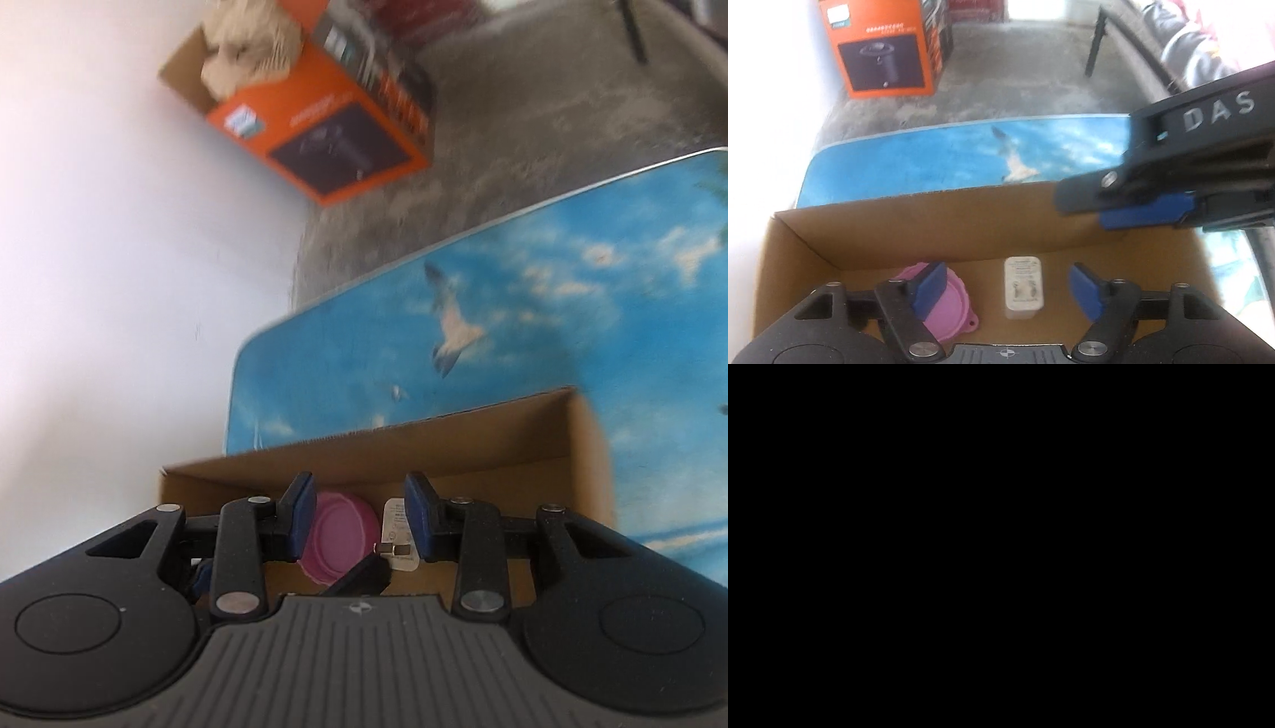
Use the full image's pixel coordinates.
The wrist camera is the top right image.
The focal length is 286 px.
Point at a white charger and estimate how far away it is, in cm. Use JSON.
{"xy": [1024, 288], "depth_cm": 21.9}
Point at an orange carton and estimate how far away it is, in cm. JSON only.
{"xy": [887, 41], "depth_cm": 88.9}
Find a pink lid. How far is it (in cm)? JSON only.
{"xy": [951, 307], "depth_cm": 21.8}
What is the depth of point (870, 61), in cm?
95.6
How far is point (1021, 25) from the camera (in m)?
1.52
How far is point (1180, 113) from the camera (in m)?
0.09
